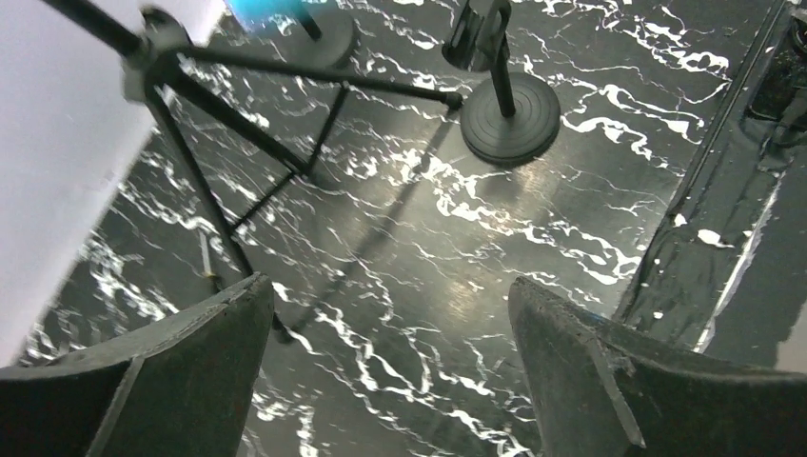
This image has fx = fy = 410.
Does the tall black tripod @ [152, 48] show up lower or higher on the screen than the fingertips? In the image, the tall black tripod @ [152, 48] appears higher than the fingertips.
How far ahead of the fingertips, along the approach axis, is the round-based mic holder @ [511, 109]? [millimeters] Estimated 301 mm.
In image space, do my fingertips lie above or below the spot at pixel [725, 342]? In the shot, the fingertips are above the spot at pixel [725, 342].
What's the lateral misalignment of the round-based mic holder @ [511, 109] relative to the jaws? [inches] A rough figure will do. Probably 5 in right.
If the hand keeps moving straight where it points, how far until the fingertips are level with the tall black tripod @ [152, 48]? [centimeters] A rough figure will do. Estimated 21 cm.
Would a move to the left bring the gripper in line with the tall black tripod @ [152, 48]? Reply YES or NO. YES.
